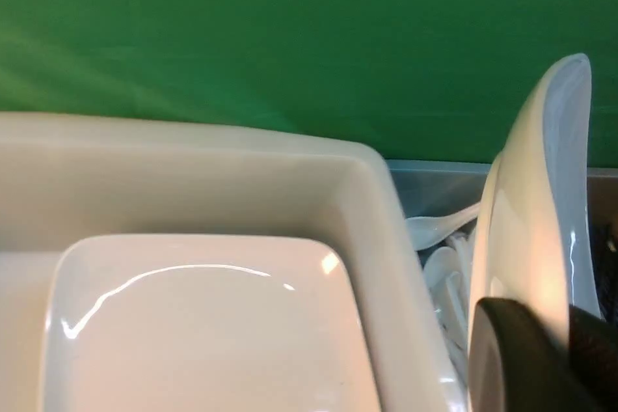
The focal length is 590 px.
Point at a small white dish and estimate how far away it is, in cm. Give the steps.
Pixel: (202, 321)
Opposite edges: (46, 323), (360, 323)
Size in the image = 360 - 46 = 314 px
True size ≈ 23.0 cm
Depth = focal length × true size / size in the image = 590 × 23.0 / 314 = 43.2 cm
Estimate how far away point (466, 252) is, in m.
0.62
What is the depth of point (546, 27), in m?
0.44
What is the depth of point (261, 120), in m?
0.47
